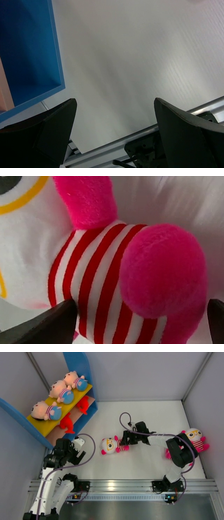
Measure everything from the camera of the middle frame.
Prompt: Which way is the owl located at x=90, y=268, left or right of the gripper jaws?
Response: left

